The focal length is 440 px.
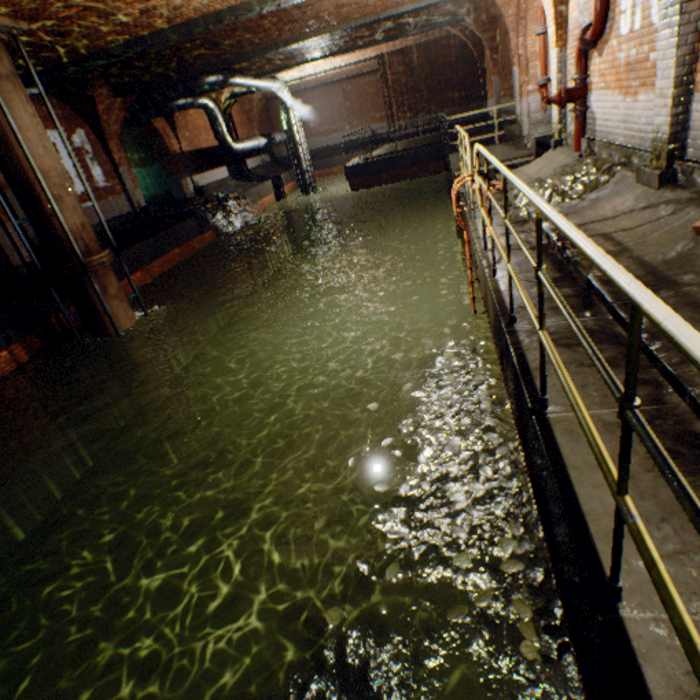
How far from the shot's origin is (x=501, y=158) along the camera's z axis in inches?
519

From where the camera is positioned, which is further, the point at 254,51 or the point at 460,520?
the point at 254,51

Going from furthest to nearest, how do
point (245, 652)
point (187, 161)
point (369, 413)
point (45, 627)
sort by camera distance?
1. point (187, 161)
2. point (369, 413)
3. point (45, 627)
4. point (245, 652)

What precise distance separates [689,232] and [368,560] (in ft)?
22.9

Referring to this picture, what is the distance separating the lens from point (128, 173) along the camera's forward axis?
1672 cm

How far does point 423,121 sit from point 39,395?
2096 cm

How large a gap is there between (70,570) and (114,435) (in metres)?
3.93

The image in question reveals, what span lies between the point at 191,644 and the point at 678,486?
8.86 metres

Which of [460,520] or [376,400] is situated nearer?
[460,520]

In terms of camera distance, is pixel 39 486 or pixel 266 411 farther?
pixel 266 411

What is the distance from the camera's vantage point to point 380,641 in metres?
6.66

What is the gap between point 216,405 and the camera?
550 inches

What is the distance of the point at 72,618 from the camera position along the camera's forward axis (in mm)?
8230

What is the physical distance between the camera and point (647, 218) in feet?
15.6

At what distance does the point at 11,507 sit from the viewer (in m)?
9.14

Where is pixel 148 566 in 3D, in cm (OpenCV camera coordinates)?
(-414, 446, 912)

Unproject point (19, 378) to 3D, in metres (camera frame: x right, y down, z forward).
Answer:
(-7.16, 0.61, 9.63)

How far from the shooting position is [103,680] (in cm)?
730

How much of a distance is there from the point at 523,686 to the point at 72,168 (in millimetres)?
17593

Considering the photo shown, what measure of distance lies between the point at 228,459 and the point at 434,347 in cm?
695

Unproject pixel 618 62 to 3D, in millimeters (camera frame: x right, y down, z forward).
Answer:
(3900, -4174, 6330)

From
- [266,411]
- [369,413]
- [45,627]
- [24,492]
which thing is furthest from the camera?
[266,411]

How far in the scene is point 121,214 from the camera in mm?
16410
